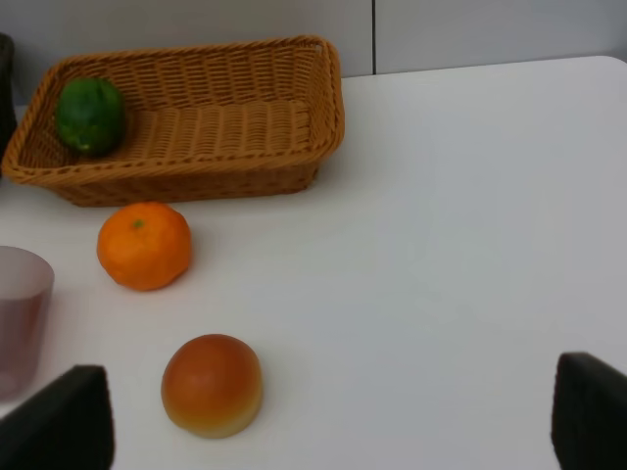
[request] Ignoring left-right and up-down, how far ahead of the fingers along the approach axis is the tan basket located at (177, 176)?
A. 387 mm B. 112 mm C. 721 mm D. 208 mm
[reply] A
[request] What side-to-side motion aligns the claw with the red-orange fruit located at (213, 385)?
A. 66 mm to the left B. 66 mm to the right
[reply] A
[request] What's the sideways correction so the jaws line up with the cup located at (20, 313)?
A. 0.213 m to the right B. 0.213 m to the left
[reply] B
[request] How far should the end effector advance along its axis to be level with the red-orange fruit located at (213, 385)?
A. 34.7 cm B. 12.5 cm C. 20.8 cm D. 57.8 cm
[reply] C
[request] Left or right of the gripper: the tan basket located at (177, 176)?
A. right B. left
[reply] B
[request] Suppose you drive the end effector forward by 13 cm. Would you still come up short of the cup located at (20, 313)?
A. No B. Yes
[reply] B
